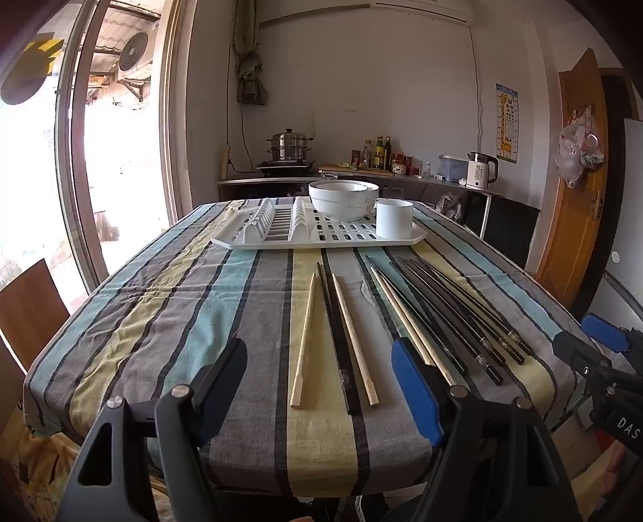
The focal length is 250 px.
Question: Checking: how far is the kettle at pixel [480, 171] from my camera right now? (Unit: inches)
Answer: 45.9 inches.

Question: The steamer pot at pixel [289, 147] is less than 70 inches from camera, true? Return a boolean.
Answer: True

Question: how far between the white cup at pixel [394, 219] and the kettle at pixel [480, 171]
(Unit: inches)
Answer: 50.0 inches.

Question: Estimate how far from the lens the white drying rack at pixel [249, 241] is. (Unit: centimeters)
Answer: 39.6 centimeters.

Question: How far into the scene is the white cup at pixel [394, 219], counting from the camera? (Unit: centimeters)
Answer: 40.2 centimeters.

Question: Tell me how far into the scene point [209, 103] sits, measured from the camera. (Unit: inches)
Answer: 43.3 inches.

